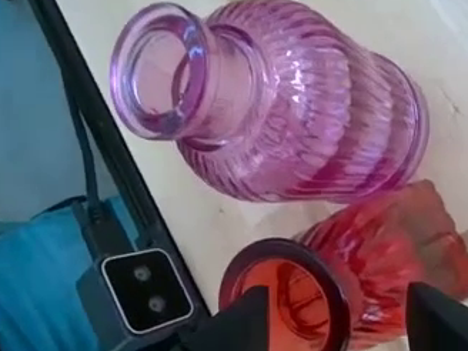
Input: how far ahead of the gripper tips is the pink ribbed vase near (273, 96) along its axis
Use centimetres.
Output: 2.8
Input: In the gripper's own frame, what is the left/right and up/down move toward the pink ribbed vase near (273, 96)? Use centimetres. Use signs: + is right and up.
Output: [-1.6, 4.5]
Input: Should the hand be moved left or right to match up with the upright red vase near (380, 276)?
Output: right
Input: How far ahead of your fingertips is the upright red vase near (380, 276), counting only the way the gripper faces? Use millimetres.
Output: 29
